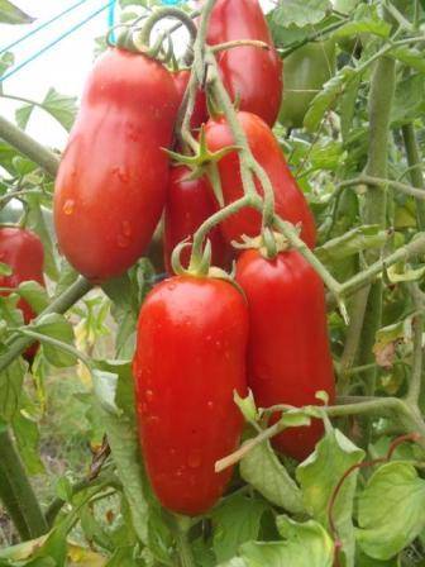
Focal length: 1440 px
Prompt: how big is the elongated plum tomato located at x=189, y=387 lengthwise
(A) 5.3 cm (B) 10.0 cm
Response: (B) 10.0 cm

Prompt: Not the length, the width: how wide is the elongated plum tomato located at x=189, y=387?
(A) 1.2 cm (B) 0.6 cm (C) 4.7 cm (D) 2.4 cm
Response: (C) 4.7 cm

